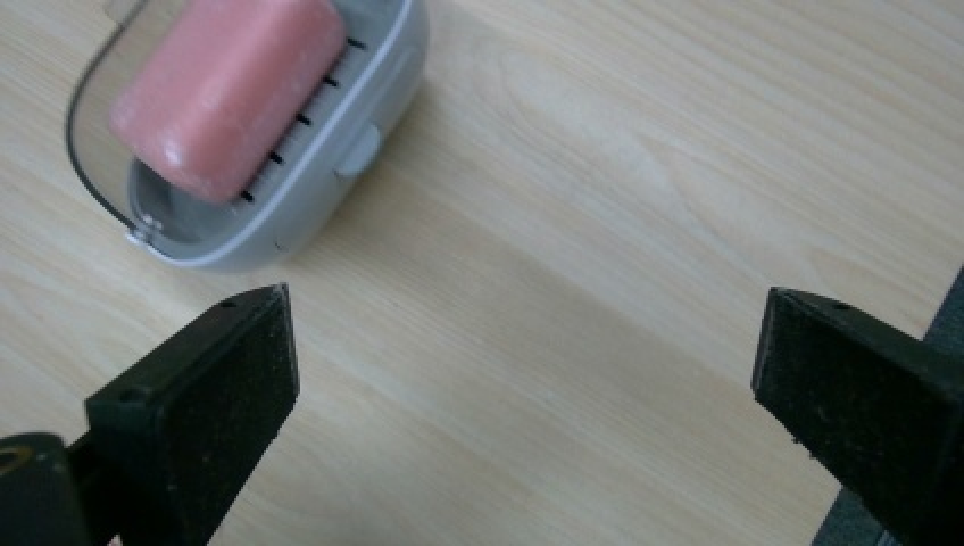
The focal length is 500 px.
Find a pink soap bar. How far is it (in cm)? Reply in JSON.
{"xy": [228, 87], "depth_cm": 15.4}
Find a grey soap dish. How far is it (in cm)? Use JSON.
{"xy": [364, 126], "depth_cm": 16.9}
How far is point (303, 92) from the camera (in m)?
0.168
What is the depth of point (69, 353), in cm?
21.0
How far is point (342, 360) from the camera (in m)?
0.207
